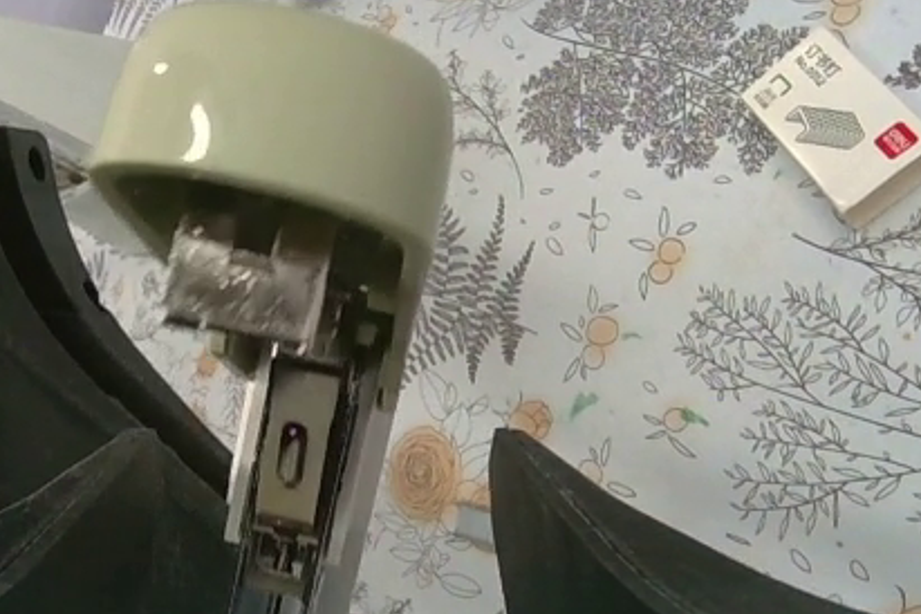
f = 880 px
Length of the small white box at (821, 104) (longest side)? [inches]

2.2 in

